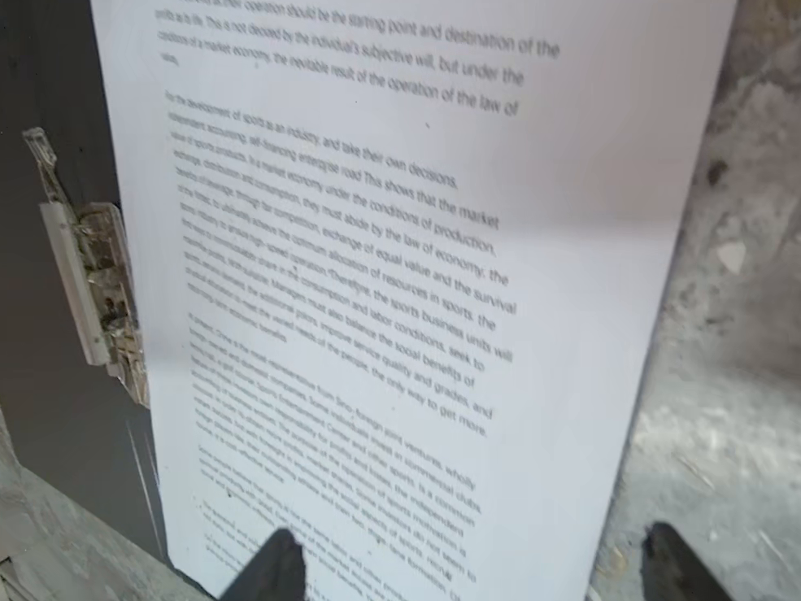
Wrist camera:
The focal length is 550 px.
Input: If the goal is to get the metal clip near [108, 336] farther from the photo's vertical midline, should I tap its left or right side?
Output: Right
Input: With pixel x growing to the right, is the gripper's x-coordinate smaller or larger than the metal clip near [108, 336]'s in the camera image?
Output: Larger
